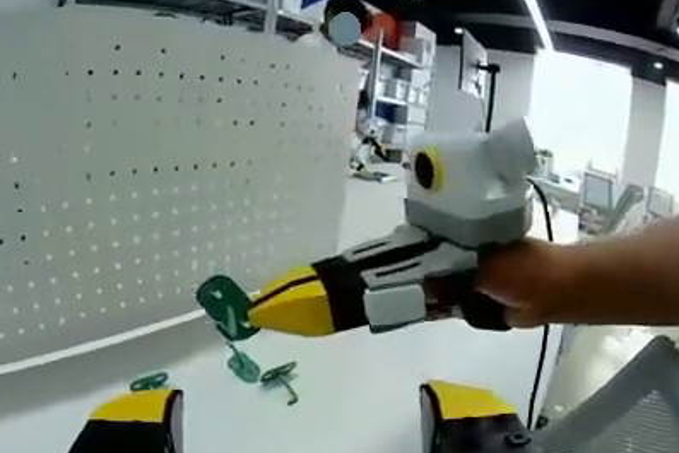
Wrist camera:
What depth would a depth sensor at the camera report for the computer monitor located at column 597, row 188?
2.767 metres
